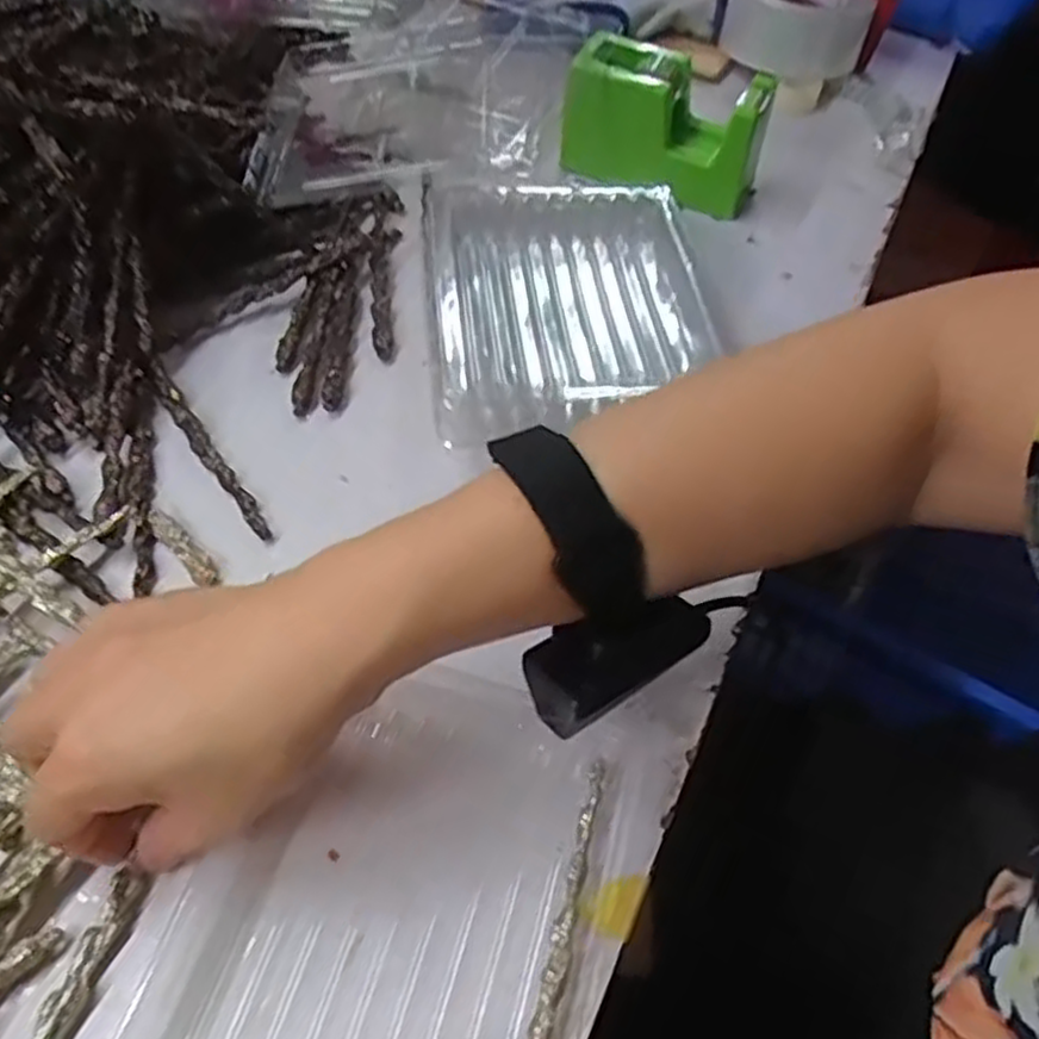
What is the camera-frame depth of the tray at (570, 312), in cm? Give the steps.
Edge pixels: (428, 331), (717, 333)
True span across the line of sight ≈ 16.4 cm
Span in the image = sqrt((717 - 428)^2 + (333 - 331)^2) = 289 px
Focal length ≈ 860 px
Distance = focal length * true span / span in the image = 860 * 16.4 / 289 = 48.8 cm
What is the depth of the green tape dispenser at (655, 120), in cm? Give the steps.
Edge pixels: (564, 97), (761, 151)
True span across the line of sight ≈ 13.7 cm
Span in the image = sqrt((761 - 564)^2 + (151 - 97)^2) = 204 px
Distance = focal length * true span / span in the image = 860 * 13.7 / 204 = 57.8 cm
